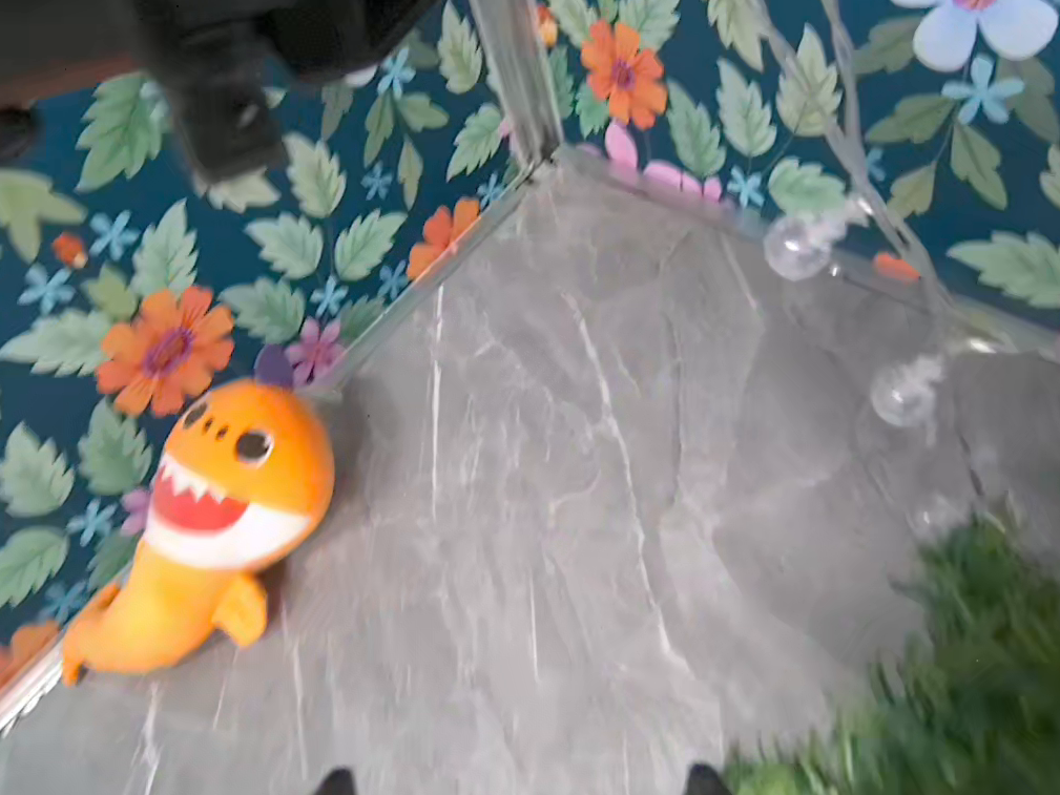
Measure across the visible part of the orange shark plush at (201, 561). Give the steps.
Real size ~ 19.4 cm
Edge pixels: (144, 672), (290, 392)
Size in the image = sqrt((290 - 144)**2 + (672 - 392)**2) = 316 px
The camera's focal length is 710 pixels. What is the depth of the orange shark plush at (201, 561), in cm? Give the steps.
Depth = focal length * real size / size in the image = 710 * 19.4 / 316 = 43.6 cm
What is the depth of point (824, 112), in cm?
46.7
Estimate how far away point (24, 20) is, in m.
0.086
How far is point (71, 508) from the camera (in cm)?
54.0
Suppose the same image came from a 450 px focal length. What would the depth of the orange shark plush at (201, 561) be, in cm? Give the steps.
Depth = focal length * real size / size in the image = 450 * 19.4 / 316 = 27.6 cm
